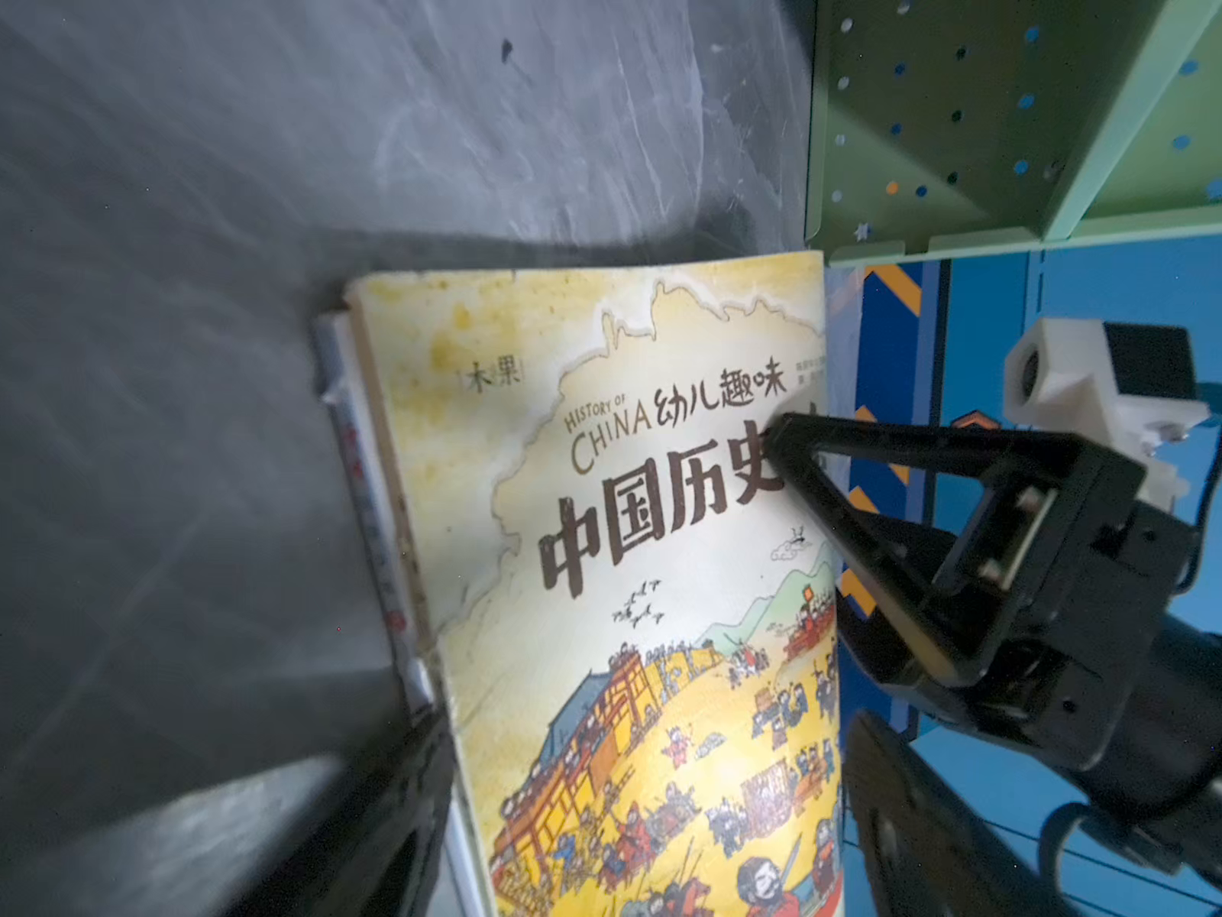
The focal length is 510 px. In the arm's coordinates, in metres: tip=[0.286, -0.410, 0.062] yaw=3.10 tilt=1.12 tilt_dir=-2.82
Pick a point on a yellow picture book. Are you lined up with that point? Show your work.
Yellow picture book: pixel (623, 568)
Spot straight below the gripper: (530, 694)
Gap right in the image ≈ 0.031 m
Gap up in the image ≈ 0.016 m
Image right, in the arm's axes = (cos(yaw), sin(yaw)) = (cos(3.10), sin(3.10)) = (-0.999, 0.042)
Image up, in the arm's axes = (-sin(yaw), cos(yaw)) = (-0.042, -0.999)
Move = gap right · image right + gap up · image up = 0.031 · (-0.999, 0.042) + 0.016 · (-0.042, -0.999) = (-0.032, -0.015) m
New position = tip + move = (0.286, -0.410) + (-0.032, -0.015) = (0.254, -0.425) m
Distance to move = √((-0.032)² + (-0.015)²) = 0.035 m
Lined up (within 0.02 m)? 0.035 ≥ 0.02, so no
